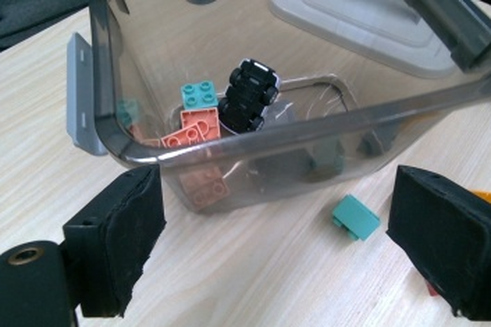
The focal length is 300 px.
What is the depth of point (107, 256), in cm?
6.6
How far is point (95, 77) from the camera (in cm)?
16.0
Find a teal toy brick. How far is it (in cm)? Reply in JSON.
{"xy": [353, 217], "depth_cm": 22.9}
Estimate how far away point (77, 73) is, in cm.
18.3
